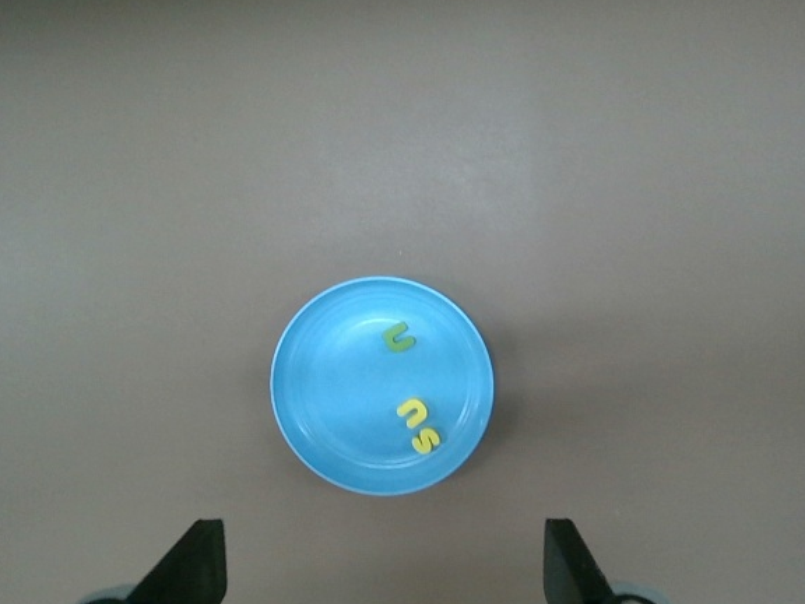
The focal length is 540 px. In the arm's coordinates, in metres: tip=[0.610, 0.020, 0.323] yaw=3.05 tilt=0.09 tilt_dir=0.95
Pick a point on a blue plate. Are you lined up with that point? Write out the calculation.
Blue plate: at (383, 375)
Spot straight below the gripper: (425, 335)
Gap right in the picture ≈ -0.039 m
Gap up in the picture ≈ -0.036 m
Picture right, in the arm's axes = (cos(yaw), sin(yaw)) = (cos(3.05), sin(3.05)) = (-0.996, 0.091)
Picture up, in the arm's axes = (-sin(yaw), cos(yaw)) = (-0.091, -0.996)
Move = gap right × picture right + gap up × picture up = -0.039 × (-0.996, 0.091) + (-0.036) × (-0.091, -0.996) = (0.042, 0.032) m
Goal = tip + move = (0.610, 0.020) + (0.042, 0.032) = (0.652, 0.052) m
Length of the move = √(0.042² + 0.032²) = 0.053 m
Lined up (within 0.02 m)? 0.053 ≥ 0.02, so no
